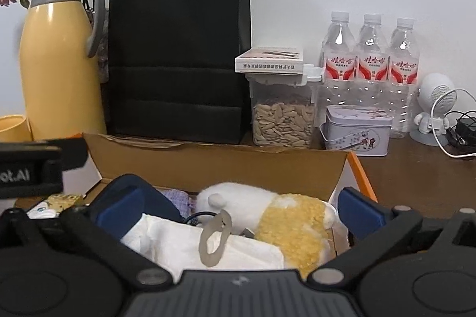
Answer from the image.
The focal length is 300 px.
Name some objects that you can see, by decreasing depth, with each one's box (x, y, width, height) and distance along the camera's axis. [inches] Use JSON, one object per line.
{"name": "clear plastic bottle", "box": [319, 12, 36, 69], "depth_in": 19.2}
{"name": "clear plastic bottle", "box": [355, 14, 33, 67], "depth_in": 18.9}
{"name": "clear plastic bottle", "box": [388, 18, 32, 120], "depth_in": 18.6}
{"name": "white tin box", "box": [320, 105, 73, 51], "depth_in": 17.1}
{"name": "white and yellow plush toy", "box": [196, 182, 141, 97], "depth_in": 7.7}

